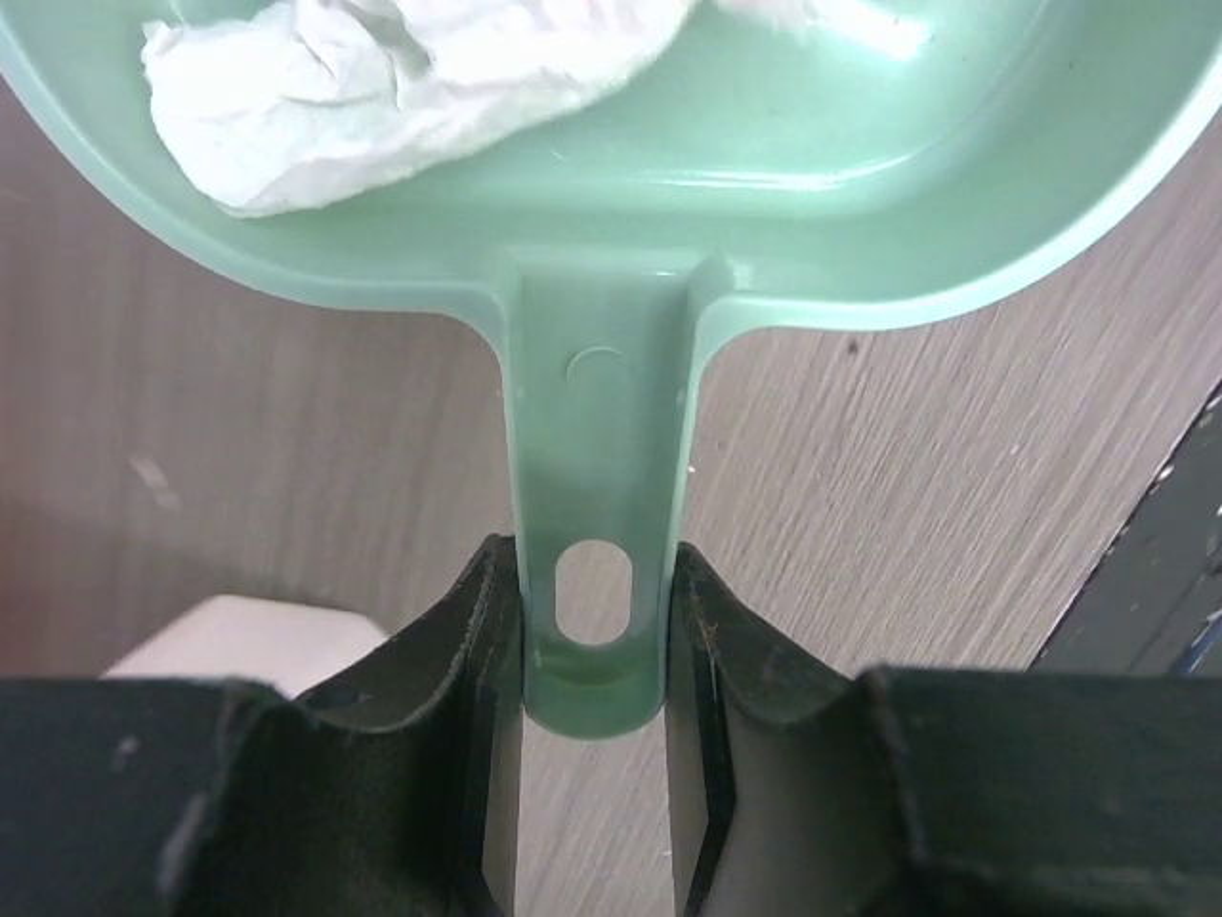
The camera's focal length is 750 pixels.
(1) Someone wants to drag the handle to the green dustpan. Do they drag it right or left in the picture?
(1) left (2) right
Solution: (2)
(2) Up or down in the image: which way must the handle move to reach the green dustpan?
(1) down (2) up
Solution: (2)
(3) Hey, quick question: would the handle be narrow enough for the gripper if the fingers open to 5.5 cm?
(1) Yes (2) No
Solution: (1)
